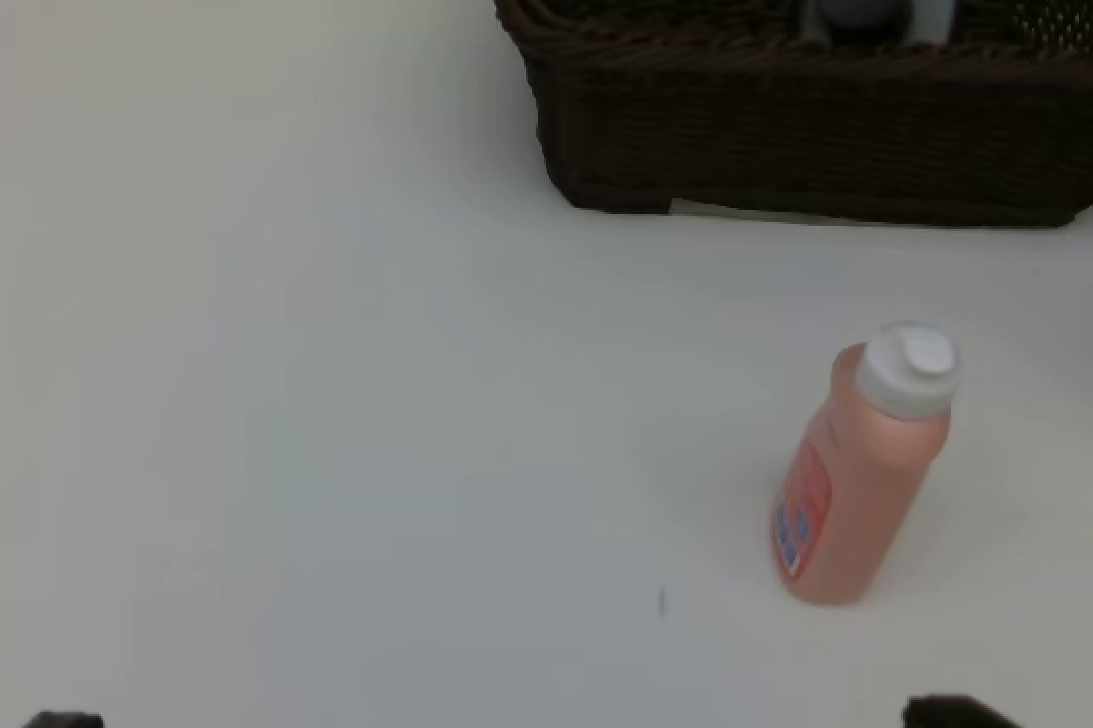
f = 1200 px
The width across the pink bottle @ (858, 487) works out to 3.8 cm.
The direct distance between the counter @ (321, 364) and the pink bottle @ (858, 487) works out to 21.7 cm.
